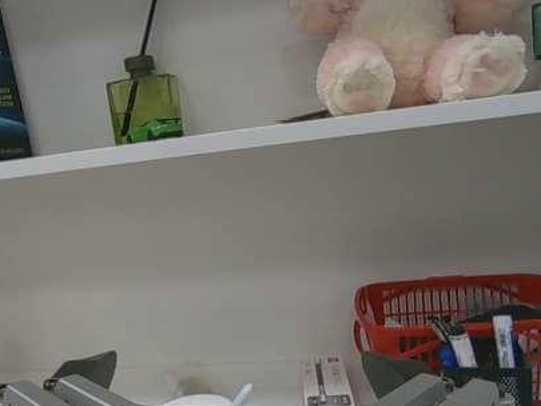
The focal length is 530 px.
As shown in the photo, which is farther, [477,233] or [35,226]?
[35,226]

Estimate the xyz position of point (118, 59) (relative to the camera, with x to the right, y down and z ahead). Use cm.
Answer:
(-21.5, -20.3, 73.9)

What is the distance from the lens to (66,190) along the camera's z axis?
2.546 ft

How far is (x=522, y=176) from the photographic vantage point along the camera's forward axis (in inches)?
28.28

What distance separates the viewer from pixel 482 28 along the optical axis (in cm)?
57.9

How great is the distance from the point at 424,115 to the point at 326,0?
0.714ft

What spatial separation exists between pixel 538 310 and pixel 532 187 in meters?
0.159

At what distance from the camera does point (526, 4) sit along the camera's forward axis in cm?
58.7

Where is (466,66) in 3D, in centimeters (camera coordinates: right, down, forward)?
(17.7, -12.4, 50.9)

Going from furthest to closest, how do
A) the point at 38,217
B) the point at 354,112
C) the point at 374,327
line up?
the point at 38,217 → the point at 374,327 → the point at 354,112

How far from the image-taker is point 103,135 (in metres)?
0.755

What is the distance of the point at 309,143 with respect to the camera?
2.404 ft

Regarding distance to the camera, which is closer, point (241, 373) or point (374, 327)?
point (374, 327)

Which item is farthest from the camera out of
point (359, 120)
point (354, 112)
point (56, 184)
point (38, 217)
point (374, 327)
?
point (38, 217)

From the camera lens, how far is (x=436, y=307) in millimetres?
715

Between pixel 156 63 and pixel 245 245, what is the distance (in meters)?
0.285

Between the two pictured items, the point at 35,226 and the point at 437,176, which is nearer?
the point at 437,176

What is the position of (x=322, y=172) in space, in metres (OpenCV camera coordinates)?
(0.070, -0.040, 0.738)

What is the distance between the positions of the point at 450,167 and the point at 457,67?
23.3 cm

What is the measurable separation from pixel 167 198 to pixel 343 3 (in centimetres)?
34.9

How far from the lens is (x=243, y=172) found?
74.7cm

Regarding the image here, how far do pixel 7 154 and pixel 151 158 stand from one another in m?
0.340

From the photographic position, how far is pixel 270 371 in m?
0.746
